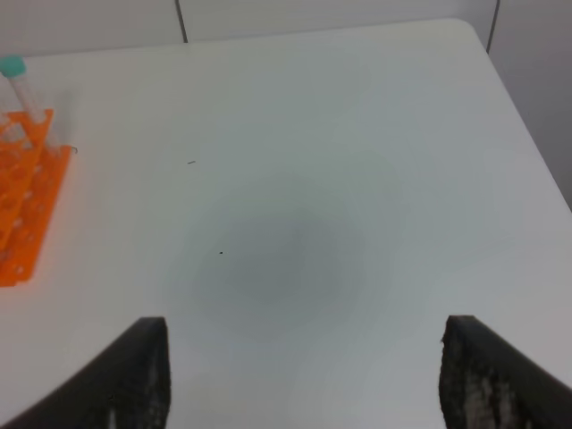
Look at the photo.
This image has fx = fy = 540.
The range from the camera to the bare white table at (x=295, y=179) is 52.2 cm.
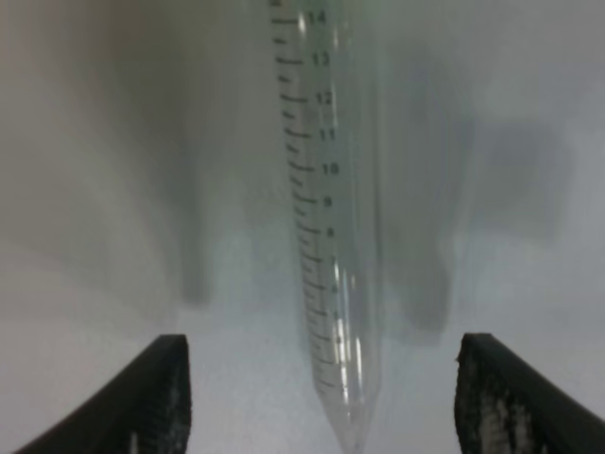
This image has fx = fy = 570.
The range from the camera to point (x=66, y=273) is 12.7 cm.
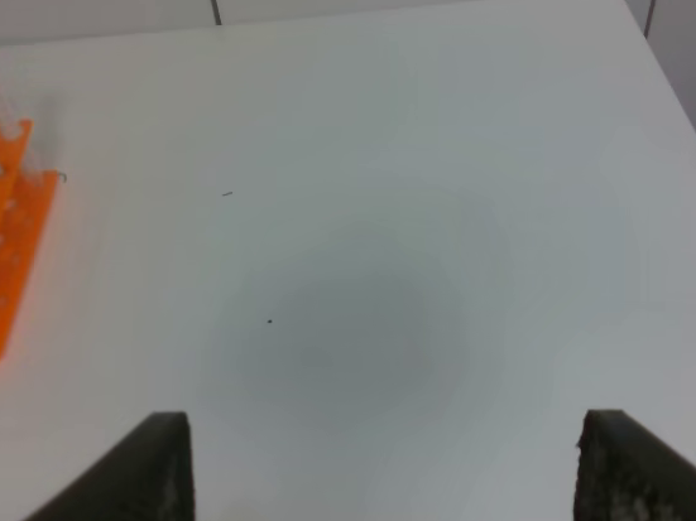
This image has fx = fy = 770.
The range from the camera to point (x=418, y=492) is 39.0 cm.
